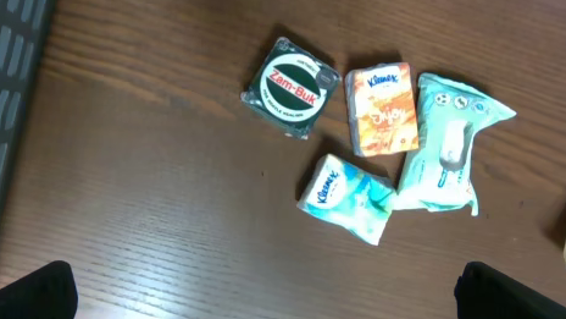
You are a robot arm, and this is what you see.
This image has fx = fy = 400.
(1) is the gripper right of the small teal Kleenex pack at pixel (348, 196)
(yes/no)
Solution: no
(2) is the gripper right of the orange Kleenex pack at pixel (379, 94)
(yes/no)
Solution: no
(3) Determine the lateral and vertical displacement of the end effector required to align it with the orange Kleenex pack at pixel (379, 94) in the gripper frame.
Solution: 9.7cm to the right and 3.4cm down
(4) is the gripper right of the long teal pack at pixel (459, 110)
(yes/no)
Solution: no
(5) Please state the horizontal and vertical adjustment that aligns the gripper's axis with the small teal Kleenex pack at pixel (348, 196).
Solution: 7.0cm to the right and 10.6cm down
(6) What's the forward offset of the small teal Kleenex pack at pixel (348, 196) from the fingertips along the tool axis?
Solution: approximately 20.1cm
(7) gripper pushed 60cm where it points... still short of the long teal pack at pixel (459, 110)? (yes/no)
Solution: no
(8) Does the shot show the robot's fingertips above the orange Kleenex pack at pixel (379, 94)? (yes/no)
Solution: no
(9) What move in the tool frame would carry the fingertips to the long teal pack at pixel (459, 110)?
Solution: 16.7cm to the right, 4.8cm down and 24.4cm forward
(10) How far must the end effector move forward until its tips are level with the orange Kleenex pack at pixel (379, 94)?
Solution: approximately 24.3cm
